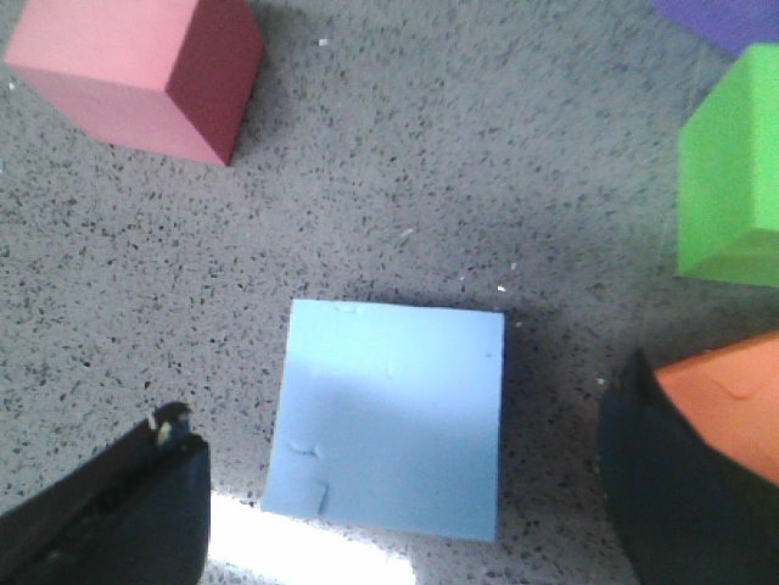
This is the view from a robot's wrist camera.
70mm forward along the gripper axis — would that still leave it short of the purple cube? Yes or no? Answer: Yes
Which direction and how far sideways to align the fingertips with the purple cube in mm? Tell me briefly. Answer: For the purple cube: 135mm to the right.
How far is it, along the gripper's heading, from the fingertips to the smooth block at (387, 421) in mm? Tell me briefly. Answer: Around 42mm to go.
How far across, left or right, is the smooth block at (387, 421) from the jaws in mm? Tell me briefly. Answer: 3mm to the left, roughly.
